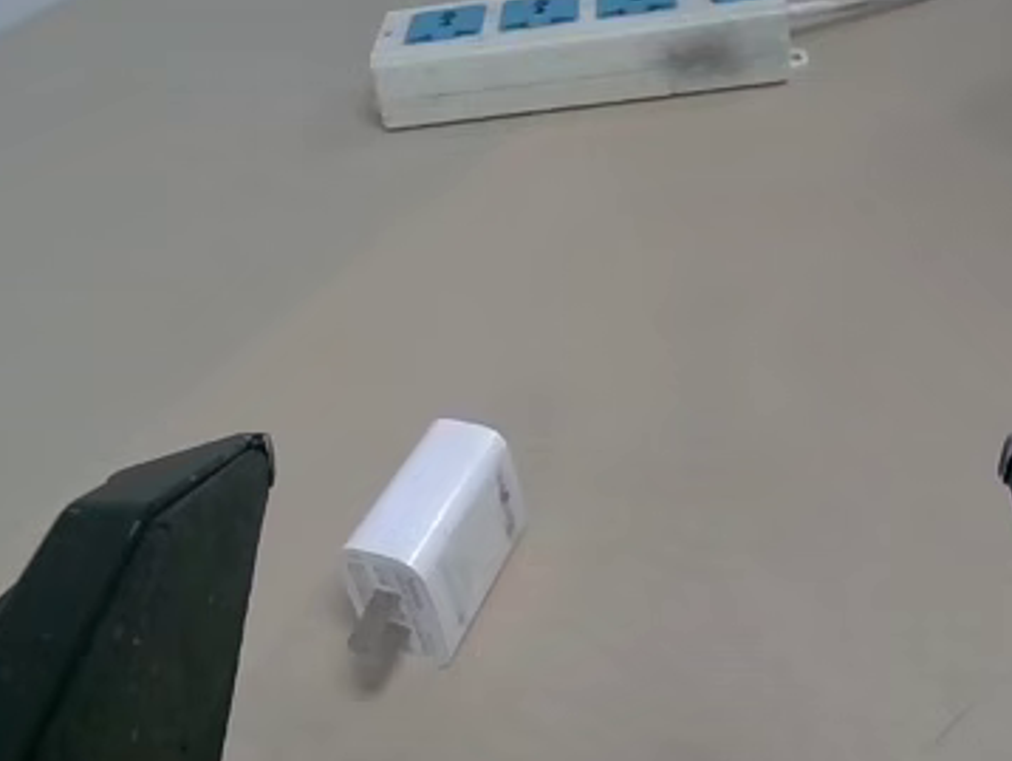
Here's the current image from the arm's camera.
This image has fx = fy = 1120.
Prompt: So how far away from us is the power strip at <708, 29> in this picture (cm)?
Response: About 43.1 centimeters

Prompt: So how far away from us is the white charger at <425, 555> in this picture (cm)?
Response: About 23.8 centimeters

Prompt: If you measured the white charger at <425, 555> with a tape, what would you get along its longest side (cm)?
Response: About 6.0 centimeters

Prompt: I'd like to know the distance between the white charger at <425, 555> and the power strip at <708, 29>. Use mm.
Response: About 276 millimeters

